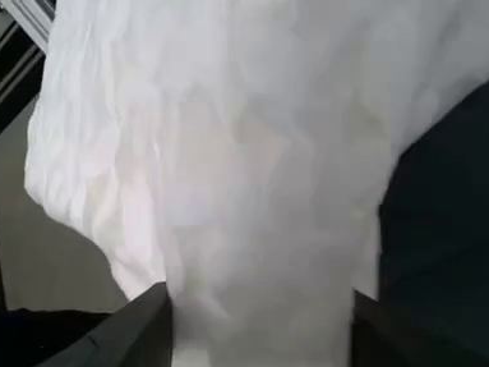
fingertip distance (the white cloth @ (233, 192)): 3 centimetres
